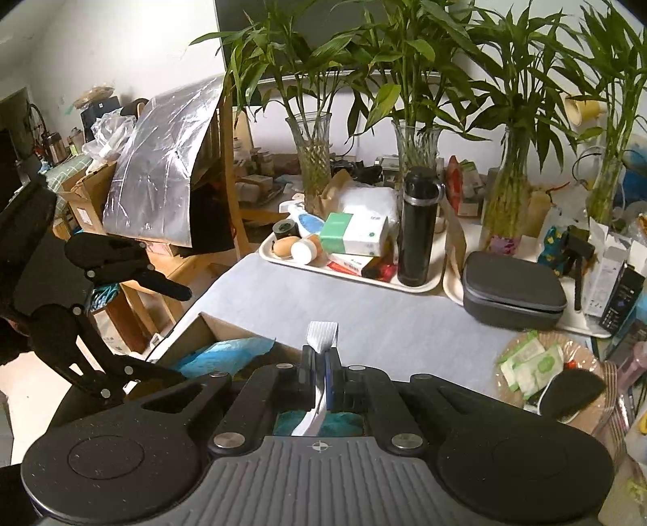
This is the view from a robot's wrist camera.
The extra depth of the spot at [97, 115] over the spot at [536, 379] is eight hundred ninety-seven millimetres.
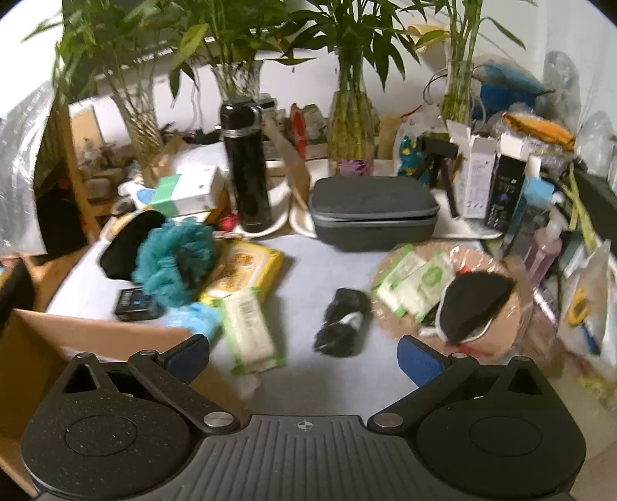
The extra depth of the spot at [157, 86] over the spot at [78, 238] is two hundred forty-four millimetres.
